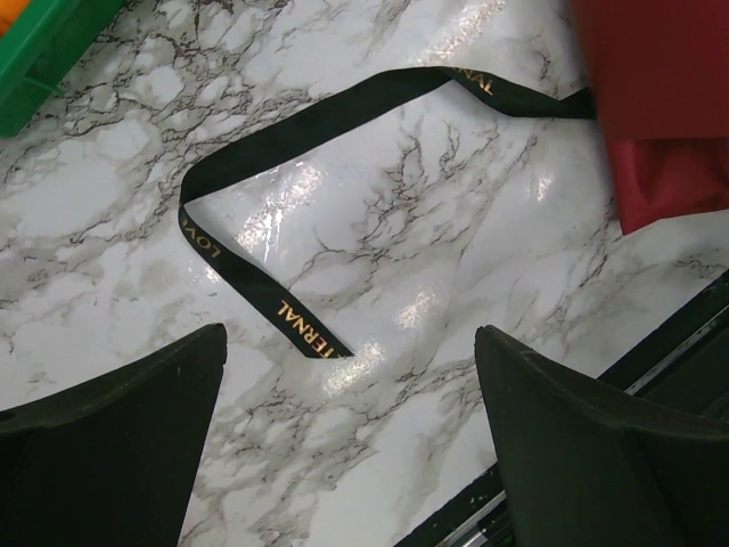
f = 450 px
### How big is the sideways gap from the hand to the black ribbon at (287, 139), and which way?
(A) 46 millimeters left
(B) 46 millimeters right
A

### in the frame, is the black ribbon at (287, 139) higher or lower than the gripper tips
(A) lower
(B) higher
B

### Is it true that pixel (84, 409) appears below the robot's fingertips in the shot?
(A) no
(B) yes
B

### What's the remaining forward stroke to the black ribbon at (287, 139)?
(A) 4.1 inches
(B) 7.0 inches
B

